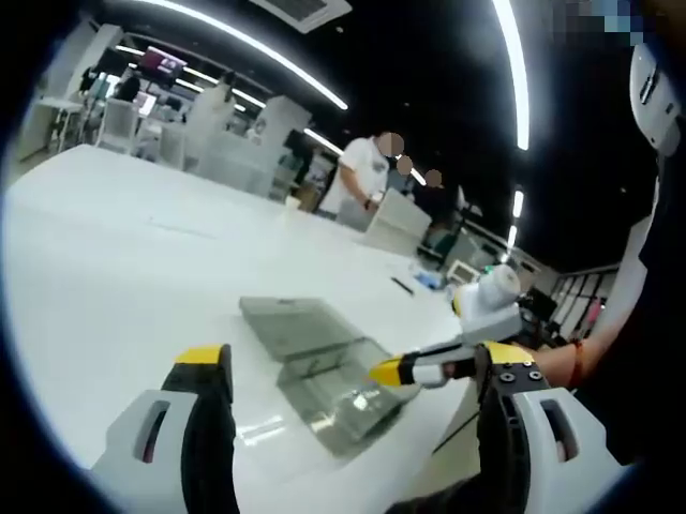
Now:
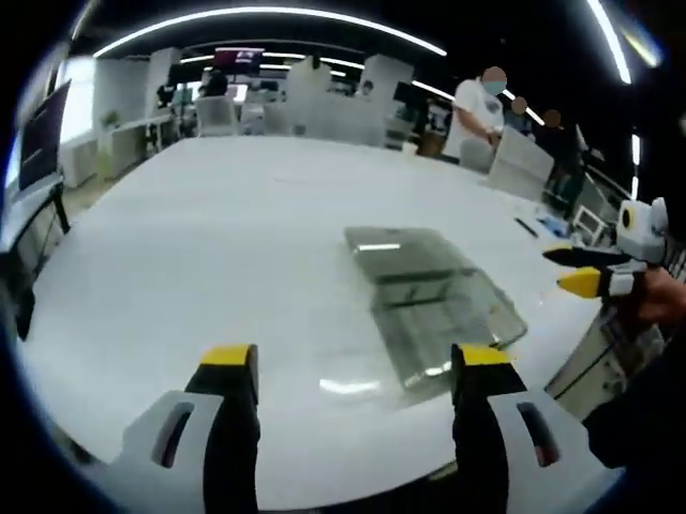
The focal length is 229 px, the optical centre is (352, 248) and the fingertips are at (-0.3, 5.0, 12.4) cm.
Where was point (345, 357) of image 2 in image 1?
[266, 432]
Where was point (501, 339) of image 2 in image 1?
[396, 400]
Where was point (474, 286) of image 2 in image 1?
[365, 352]
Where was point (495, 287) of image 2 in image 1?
[384, 351]
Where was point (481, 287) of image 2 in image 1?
[372, 352]
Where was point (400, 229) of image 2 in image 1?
[291, 299]
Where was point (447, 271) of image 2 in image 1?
[344, 343]
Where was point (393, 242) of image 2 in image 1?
[290, 316]
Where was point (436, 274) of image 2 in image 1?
[334, 346]
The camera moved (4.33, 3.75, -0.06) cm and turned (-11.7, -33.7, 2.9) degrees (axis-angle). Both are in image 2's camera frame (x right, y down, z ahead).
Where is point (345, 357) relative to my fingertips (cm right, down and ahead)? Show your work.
Match in image 1: (266, 432)
Lens distortion: too large to triangulate
Depth by eye ≈ 19.9 cm
Right of the camera ≈ -0.6 cm
Down from the camera ≈ 10.3 cm
Offset = (right, down, depth) - fingertips = (-0.6, 10.3, 19.9) - (-0.3, 5.0, 12.4) = (-0.3, 5.3, 7.5) cm
Between the fingers? no
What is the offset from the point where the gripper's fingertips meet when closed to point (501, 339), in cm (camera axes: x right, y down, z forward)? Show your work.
Match in image 1: (396, 400)
Lens distortion: too large to triangulate
Depth by eye ≈ 23.1 cm
Right of the camera ≈ 19.2 cm
Down from the camera ≈ 11.8 cm
Offset = (right, down, depth) - fingertips = (19.2, 11.8, 23.1) - (-0.3, 5.0, 12.4) = (19.5, 6.8, 10.7) cm
Between the fingers? no
